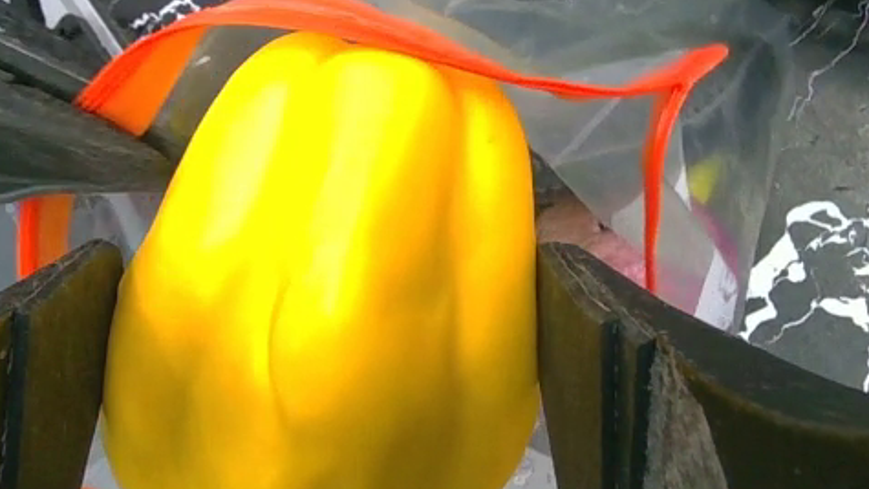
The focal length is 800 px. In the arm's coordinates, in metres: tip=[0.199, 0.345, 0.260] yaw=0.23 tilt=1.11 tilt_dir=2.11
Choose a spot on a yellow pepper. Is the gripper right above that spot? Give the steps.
Yellow pepper: at (321, 403)
Going straight down, the gripper lands at: (328, 257)
Error right in the picture ≈ 0.020 m
Error up in the picture ≈ -0.021 m
Picture right, in the arm's axes = (cos(yaw), sin(yaw)) = (cos(0.23), sin(0.23)) = (0.974, 0.228)
Picture up, in the arm's axes = (-sin(yaw), cos(yaw)) = (-0.228, 0.974)
Move = error right × picture right + error up × picture up = 0.020 × (0.974, 0.228) + (-0.021) × (-0.228, 0.974) = (0.024, -0.016) m
New position = tip + move = (0.199, 0.345) + (0.024, -0.016) = (0.223, 0.329) m
Length of the move = √(0.024² + (-0.016)²) = 0.029 m
Lined up (within 0.02 m)? 0.029 ≥ 0.02, so no
